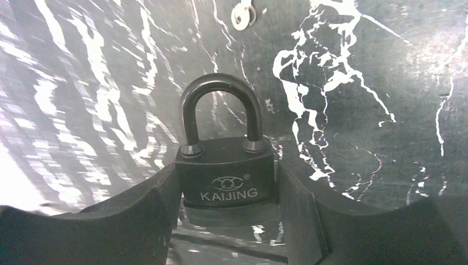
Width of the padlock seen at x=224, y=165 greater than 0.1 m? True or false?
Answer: false
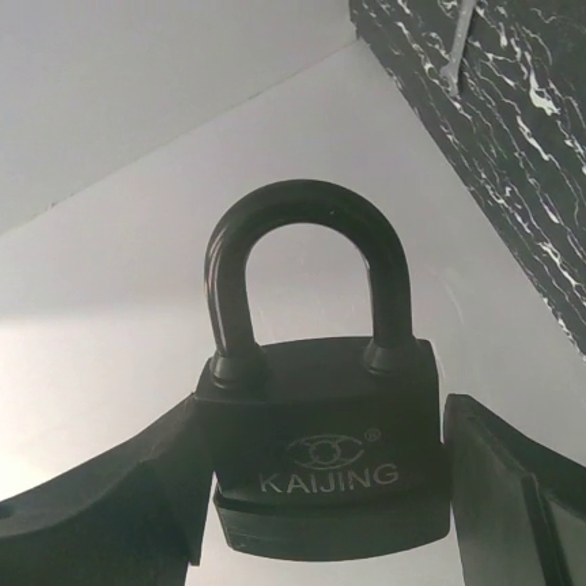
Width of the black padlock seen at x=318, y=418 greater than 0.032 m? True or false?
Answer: true
